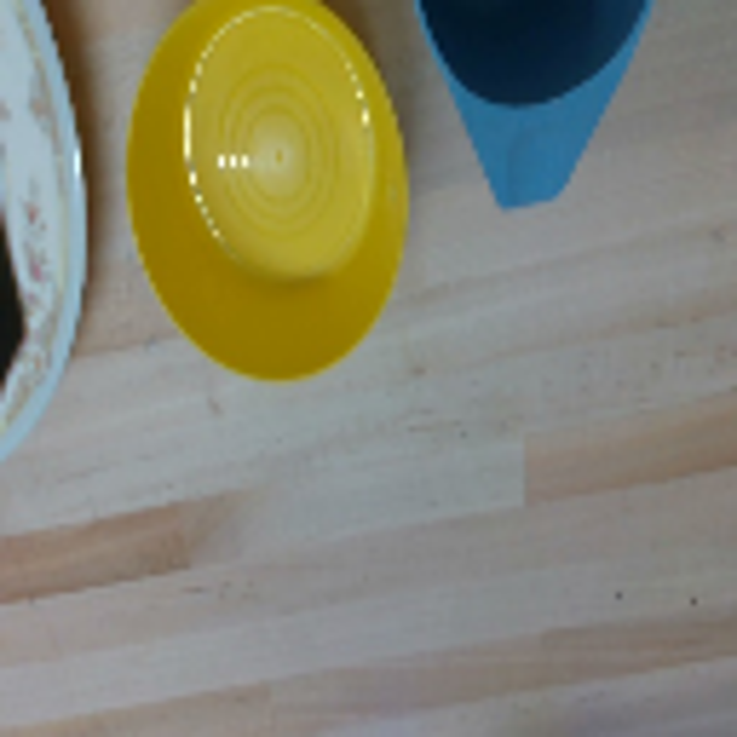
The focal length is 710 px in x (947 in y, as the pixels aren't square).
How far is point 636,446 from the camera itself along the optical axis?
0.389 m

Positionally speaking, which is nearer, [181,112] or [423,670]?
[181,112]

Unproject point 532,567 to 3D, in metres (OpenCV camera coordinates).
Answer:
(0.096, 0.088, 0.420)

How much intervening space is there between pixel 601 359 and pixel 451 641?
0.164m

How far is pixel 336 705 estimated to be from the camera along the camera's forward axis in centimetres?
46.0

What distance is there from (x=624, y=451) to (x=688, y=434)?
34mm

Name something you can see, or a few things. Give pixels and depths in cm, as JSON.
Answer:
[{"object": "yellow bowl", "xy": [267, 181], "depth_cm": 33.2}, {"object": "plate", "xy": [25, 261], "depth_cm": 34.6}]

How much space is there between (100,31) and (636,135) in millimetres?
240

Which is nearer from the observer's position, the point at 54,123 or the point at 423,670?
the point at 54,123

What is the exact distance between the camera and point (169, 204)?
326 millimetres

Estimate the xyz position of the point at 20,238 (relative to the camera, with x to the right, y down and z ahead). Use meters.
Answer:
(-0.166, -0.046, 0.342)

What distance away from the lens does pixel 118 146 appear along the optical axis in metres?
0.328

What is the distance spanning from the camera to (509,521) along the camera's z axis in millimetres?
408

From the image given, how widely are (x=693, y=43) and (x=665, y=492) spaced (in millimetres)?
183

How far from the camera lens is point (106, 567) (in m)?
0.417

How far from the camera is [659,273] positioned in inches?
13.87

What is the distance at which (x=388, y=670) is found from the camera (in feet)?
1.476
